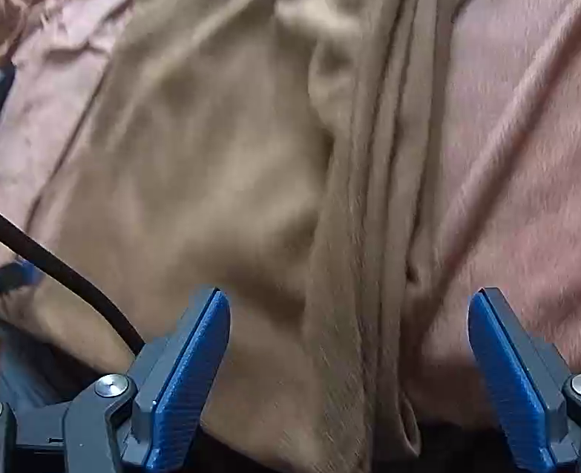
more distant: the spot at (565,367) or the spot at (389,162) = the spot at (389,162)
the spot at (353,269) depth = 14.5 centimetres
camera range to the spot at (478,147) = 14.0 centimetres
depth to the spot at (547,94) = 13.0 centimetres
camera-nearest of the spot at (535,275) and the spot at (124,433) = the spot at (124,433)
dist the spot at (478,147) to the spot at (124,433) = 12.7 centimetres
Distance (the spot at (353,269), the spot at (547,94)) = 8.4 centimetres
